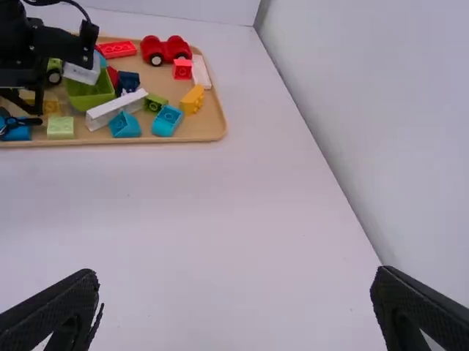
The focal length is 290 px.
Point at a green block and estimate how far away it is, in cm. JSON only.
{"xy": [155, 102], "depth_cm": 46.4}
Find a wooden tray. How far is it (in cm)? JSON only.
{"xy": [206, 126], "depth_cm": 49.9}
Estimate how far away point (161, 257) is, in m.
0.352
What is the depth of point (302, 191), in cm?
47.5
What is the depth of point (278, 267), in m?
0.385
